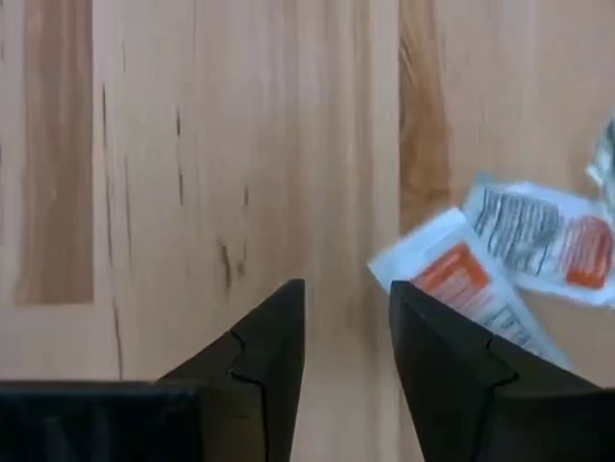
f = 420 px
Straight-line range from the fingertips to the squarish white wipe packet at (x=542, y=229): 2.6 in.
